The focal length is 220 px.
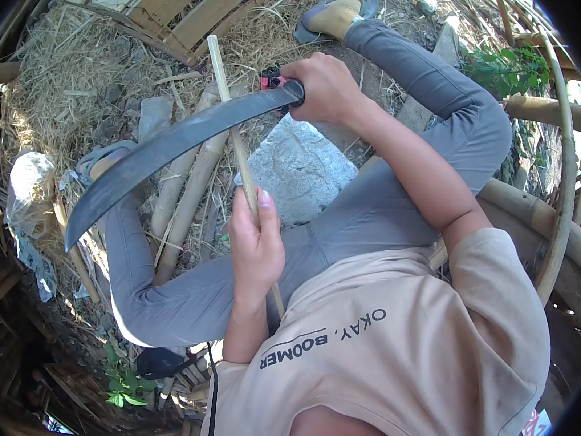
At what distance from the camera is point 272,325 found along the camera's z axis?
15.07 inches

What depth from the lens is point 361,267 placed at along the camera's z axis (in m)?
0.301

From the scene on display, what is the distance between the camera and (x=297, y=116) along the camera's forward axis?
0.868 ft

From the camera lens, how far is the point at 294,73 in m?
0.230

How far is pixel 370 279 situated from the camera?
0.286 metres

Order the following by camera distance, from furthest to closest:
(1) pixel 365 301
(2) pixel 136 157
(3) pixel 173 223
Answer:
(3) pixel 173 223, (1) pixel 365 301, (2) pixel 136 157

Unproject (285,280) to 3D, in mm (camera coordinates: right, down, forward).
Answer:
(-7, 106, 369)

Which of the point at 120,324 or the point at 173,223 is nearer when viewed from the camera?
the point at 120,324

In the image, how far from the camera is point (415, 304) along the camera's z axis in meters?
0.190

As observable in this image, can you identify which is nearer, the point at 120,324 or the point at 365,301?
the point at 365,301

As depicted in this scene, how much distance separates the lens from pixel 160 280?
1.858 feet

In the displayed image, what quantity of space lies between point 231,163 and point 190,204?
5.63 inches

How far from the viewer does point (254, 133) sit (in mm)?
506

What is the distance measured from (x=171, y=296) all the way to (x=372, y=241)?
377 mm

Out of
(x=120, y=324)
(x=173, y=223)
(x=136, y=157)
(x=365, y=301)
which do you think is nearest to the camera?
(x=136, y=157)

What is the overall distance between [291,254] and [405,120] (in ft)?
1.497

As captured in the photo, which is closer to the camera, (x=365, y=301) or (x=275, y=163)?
(x=365, y=301)

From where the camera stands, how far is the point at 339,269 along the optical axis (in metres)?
0.318

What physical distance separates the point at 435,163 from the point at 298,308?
11.21 inches

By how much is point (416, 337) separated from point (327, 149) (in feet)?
1.223

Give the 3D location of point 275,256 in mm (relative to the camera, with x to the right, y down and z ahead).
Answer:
(-16, 41, 238)

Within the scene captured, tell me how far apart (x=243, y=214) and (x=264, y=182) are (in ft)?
0.710

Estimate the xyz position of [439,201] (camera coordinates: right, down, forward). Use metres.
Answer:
(0.202, -0.024, 0.252)
